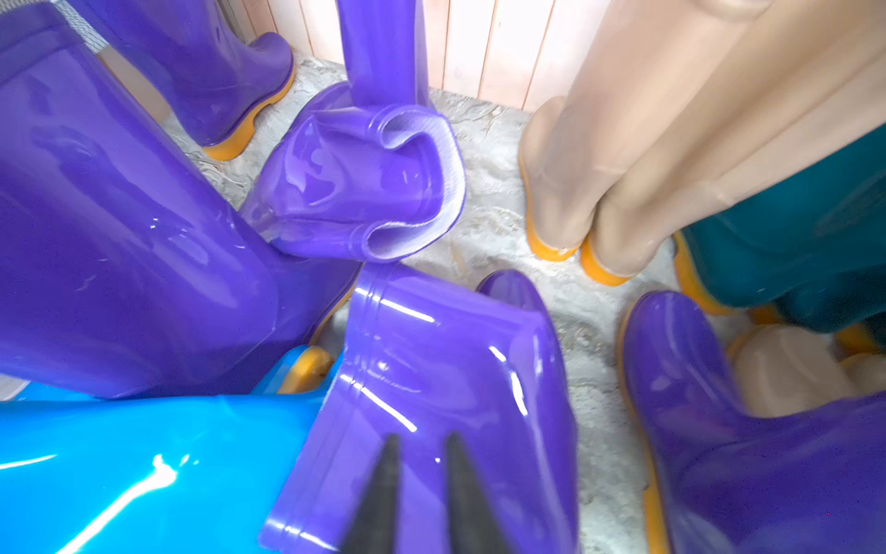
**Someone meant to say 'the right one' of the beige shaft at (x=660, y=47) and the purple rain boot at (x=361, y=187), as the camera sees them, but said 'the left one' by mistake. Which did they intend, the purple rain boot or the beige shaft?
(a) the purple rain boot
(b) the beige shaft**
(b)

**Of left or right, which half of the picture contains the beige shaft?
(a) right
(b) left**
(a)

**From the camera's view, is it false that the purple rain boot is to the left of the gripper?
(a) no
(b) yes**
(a)

